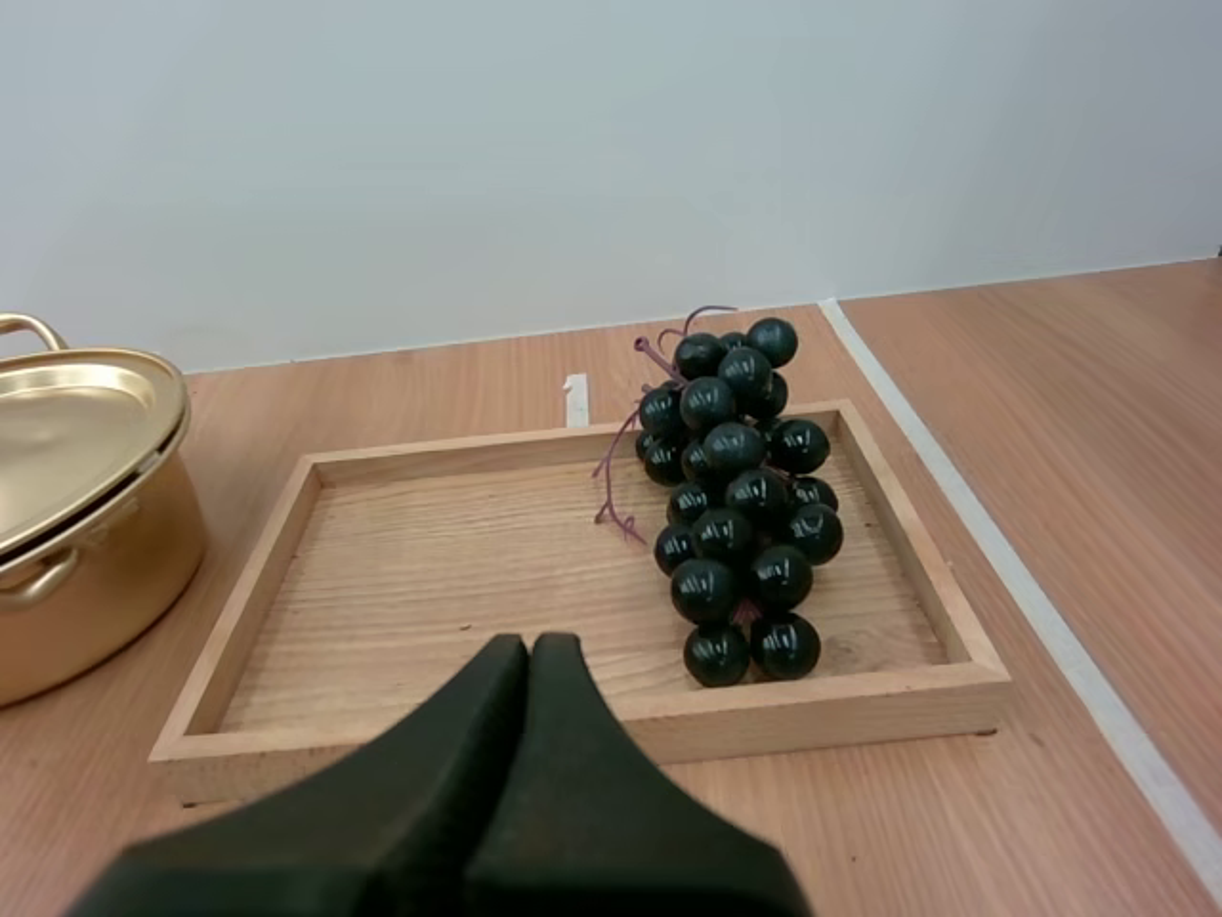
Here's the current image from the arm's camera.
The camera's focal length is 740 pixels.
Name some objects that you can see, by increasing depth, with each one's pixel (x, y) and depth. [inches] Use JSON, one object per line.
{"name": "black grape bunch", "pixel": [747, 532], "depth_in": 9.2}
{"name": "gold metal pot", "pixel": [102, 528], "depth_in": 10.2}
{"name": "wooden tray", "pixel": [375, 575], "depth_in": 11.8}

